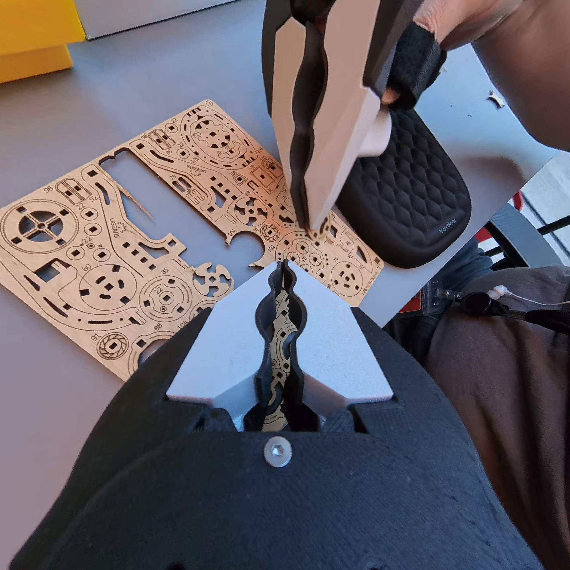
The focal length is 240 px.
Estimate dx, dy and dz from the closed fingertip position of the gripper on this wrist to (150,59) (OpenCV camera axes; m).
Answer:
(-0.095, -0.145, 0.017)

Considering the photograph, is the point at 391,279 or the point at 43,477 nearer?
the point at 43,477

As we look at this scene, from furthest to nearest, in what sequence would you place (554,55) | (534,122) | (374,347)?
(534,122) > (554,55) > (374,347)

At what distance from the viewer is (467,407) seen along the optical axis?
235 millimetres

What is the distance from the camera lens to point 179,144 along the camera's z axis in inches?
6.20

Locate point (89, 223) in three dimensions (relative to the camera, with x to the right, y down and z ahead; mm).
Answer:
(-107, -34, 131)

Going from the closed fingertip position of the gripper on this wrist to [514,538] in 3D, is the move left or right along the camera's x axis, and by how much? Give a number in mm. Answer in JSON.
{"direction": "right", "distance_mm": 41}

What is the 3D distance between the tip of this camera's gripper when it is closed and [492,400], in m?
0.241

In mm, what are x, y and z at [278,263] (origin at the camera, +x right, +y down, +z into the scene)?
(-3, -12, 134)

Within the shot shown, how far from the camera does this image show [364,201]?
0.174m

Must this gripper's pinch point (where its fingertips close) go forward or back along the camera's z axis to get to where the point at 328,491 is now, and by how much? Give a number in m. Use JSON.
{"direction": "back", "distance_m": 0.108}

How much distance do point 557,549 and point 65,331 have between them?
13.80 inches

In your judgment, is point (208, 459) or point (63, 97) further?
point (63, 97)

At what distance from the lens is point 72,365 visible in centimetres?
11.6

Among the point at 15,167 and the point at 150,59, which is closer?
the point at 15,167

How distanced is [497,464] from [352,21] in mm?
328

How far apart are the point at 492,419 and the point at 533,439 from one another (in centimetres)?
2.7

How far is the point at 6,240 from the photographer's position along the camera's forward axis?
11.7cm

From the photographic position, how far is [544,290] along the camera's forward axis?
0.894 feet

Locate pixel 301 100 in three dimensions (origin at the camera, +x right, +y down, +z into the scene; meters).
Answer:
(0.009, -0.096, 0.125)

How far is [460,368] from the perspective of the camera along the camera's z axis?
256 millimetres

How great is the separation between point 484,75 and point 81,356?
20.26 inches

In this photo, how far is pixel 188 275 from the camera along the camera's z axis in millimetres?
140

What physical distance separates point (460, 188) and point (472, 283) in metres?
0.187

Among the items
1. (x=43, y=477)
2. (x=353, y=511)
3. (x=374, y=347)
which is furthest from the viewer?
(x=43, y=477)

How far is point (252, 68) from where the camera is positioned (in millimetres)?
197

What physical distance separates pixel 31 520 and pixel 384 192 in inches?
10.23
